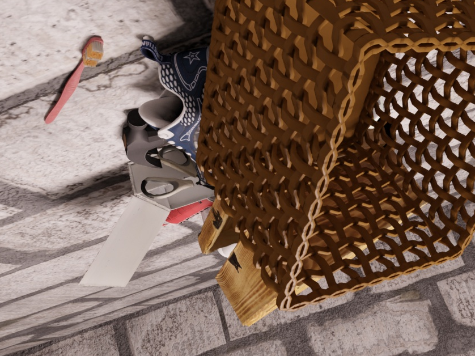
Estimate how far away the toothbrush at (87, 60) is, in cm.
57.4
